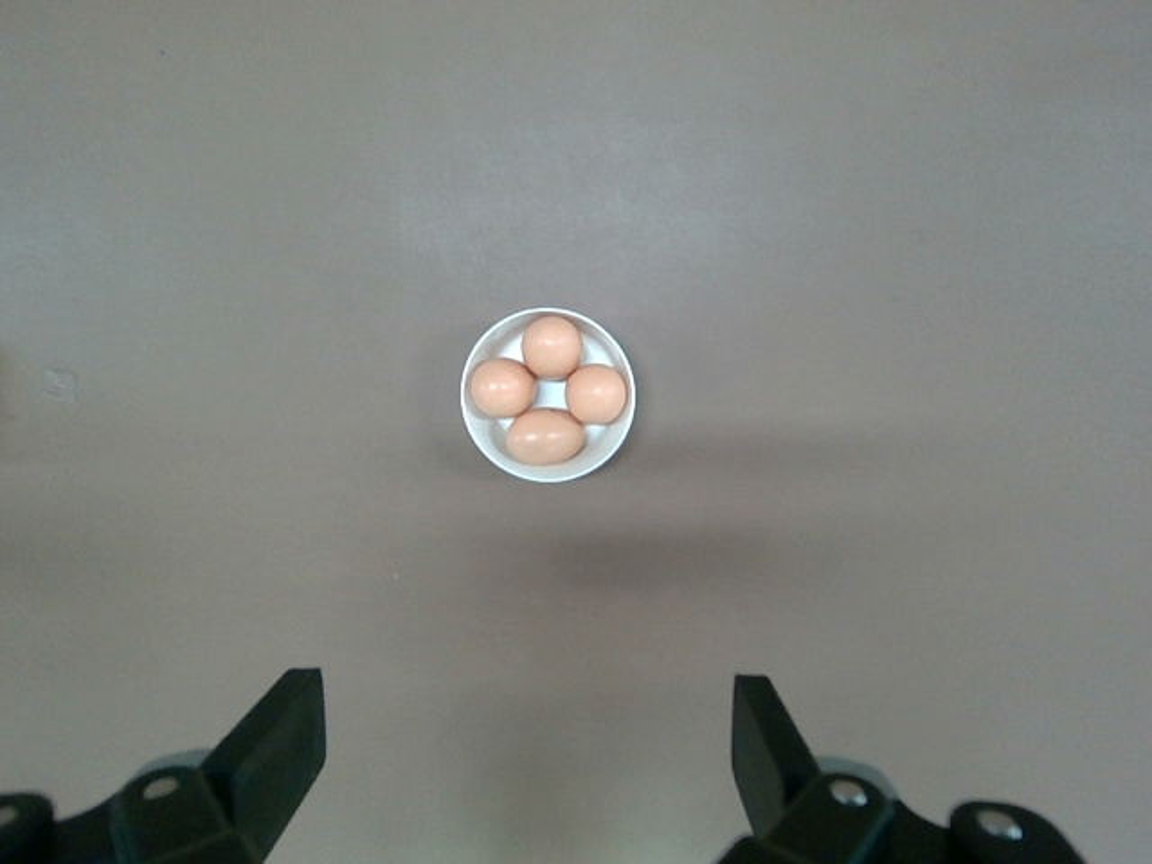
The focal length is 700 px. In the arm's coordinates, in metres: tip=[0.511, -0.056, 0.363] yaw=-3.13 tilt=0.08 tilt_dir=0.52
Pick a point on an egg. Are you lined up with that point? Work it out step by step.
Egg: at (546, 436)
Spot straight below the gripper: (592, 446)
Error right in the image ≈ -0.032 m
Error up in the image ≈ 0.009 m
Image right, in the arm's axes = (cos(yaw), sin(yaw)) = (cos(-3.13), sin(-3.13)) = (-1.000, -0.012)
Image up, in the arm's axes = (-sin(yaw), cos(yaw)) = (0.012, -1.000)
Move = error right × image right + error up × image up = -0.032 × (-1.000, -0.012) + 0.009 × (0.012, -1.000) = (0.032, -0.009) m
New position = tip + move = (0.511, -0.056) + (0.032, -0.009) = (0.543, -0.065) m
Distance to move = √(0.032² + (-0.009)²) = 0.033 m
Lined up (within 0.02 m)? 0.033 ≥ 0.02, so no
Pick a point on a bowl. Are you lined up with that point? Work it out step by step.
Bowl: at (501, 341)
Spot straight below the gripper: (592, 446)
Error right in the image ≈ -0.064 m
Error up in the image ≈ 0.075 m
Image right, in the arm's axes = (cos(yaw), sin(yaw)) = (cos(-3.13), sin(-3.13)) = (-1.000, -0.012)
Image up, in the arm's axes = (-sin(yaw), cos(yaw)) = (0.012, -1.000)
Move = error right × image right + error up × image up = -0.064 × (-1.000, -0.012) + 0.075 × (0.012, -1.000) = (0.065, -0.074) m
New position = tip + move = (0.511, -0.056) + (0.065, -0.074) = (0.576, -0.130) m
Distance to move = √(0.065² + (-0.074)²) = 0.098 m
Lined up (within 0.02 m)? 0.098 ≥ 0.02, so no
